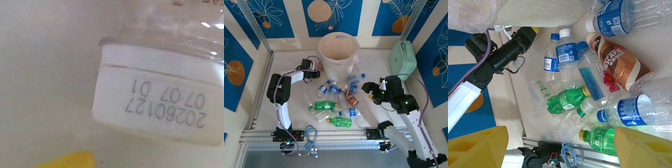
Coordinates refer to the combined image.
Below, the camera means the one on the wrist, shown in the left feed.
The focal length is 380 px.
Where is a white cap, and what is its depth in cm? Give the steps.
Pixel: (165, 100)
Endpoints: (154, 137), (172, 51)
Span in pixels = sqrt((172 - 154)^2 + (137 - 51)^2) = 88 px
True span: about 1.7 cm
Depth = focal length * true span / span in pixels = 380 * 1.7 / 88 = 7.3 cm
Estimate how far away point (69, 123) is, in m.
0.104
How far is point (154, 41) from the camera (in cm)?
7.4
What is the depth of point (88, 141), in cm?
10.5
